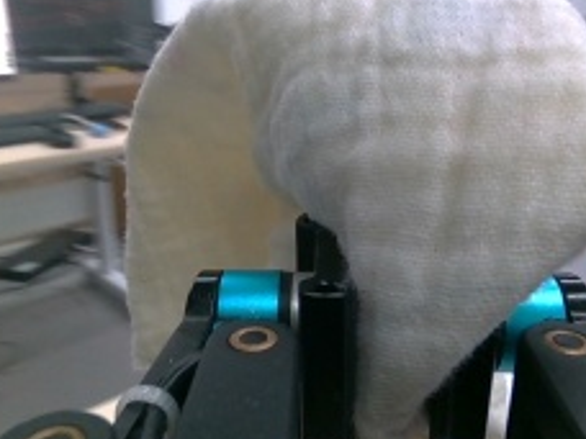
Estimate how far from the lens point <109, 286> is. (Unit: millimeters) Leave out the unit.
2036
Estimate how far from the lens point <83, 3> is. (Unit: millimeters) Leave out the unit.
1853
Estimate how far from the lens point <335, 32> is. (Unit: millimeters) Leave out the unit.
86
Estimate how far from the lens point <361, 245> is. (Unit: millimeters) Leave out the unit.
79
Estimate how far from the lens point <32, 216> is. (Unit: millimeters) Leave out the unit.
1895
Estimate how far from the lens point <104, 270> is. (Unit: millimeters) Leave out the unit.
2083
